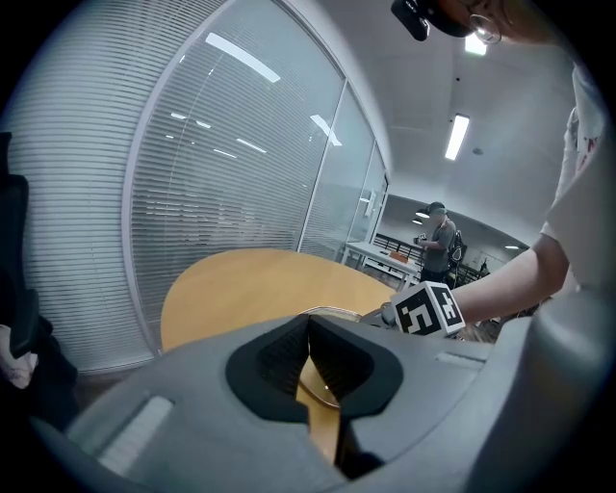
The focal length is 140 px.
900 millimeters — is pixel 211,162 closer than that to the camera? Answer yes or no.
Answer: yes
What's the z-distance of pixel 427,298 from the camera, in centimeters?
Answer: 13.6 centimeters.
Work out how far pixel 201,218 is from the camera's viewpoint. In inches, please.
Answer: Its depth is about 23.6 inches.
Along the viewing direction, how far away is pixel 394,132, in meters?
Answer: Roughly 2.488 meters.
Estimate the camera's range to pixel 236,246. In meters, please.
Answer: 0.799 meters.
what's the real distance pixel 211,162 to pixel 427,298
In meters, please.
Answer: They're about 0.829 meters apart.
